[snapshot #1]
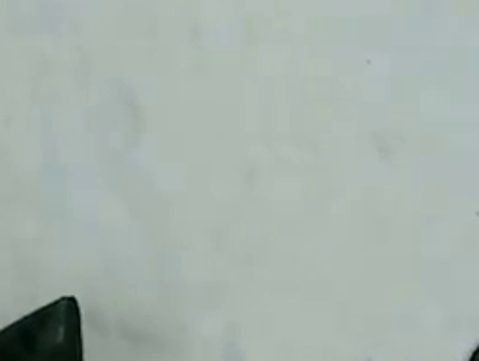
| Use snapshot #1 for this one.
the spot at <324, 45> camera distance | 21.7 centimetres |
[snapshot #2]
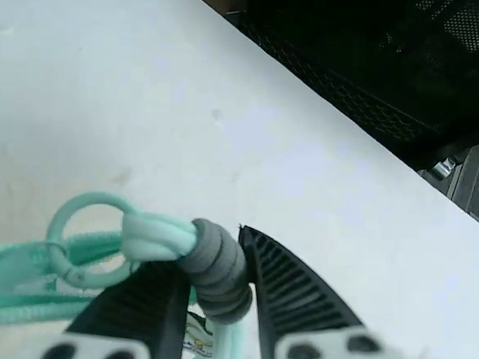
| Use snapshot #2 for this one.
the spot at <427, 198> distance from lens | 40.8 centimetres |
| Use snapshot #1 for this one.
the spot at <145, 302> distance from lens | 19.6 centimetres |
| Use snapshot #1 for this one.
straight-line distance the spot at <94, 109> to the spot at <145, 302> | 5.1 centimetres |
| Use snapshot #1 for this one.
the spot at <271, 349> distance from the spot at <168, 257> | 3.2 centimetres |
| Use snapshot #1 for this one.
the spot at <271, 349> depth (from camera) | 19.6 centimetres |
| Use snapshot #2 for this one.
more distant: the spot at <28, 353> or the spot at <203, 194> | the spot at <203, 194> |
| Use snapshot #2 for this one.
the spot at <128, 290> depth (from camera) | 9.7 centimetres |
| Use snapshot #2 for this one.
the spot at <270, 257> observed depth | 11.5 centimetres |
